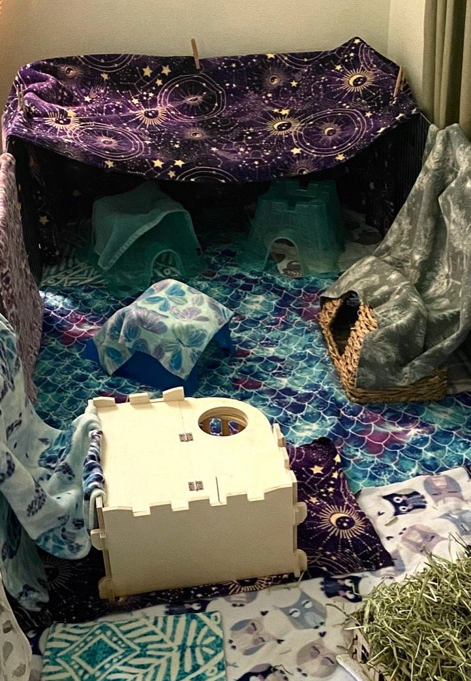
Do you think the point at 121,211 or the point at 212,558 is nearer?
the point at 212,558

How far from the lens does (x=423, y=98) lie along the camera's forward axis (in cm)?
329

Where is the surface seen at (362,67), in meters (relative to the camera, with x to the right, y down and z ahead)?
(0.43, -0.91, 3.53)

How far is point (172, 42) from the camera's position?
3.71m

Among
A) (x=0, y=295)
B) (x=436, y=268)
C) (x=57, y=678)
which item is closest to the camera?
(x=57, y=678)

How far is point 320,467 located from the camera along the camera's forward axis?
98.4 inches

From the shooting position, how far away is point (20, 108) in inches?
129

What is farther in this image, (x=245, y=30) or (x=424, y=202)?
(x=245, y=30)

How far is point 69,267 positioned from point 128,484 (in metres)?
1.45

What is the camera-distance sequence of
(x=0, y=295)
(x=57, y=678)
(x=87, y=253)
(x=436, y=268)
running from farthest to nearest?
(x=87, y=253)
(x=436, y=268)
(x=0, y=295)
(x=57, y=678)

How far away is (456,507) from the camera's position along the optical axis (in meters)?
2.37

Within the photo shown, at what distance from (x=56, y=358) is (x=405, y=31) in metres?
1.63

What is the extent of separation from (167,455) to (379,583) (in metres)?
0.52

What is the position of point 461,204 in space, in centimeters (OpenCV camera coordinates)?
(60, -36, 278)

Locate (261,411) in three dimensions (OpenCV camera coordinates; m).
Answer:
(0.07, 0.18, 2.60)

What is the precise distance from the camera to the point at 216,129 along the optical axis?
3.37 m

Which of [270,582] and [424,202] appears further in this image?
[424,202]

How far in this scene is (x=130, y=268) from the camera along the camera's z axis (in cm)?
338

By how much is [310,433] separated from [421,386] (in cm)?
33

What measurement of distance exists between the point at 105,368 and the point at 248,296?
60 centimetres

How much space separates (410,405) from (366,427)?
0.15 m

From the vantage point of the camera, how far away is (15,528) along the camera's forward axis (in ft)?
6.93

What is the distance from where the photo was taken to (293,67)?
3602 millimetres
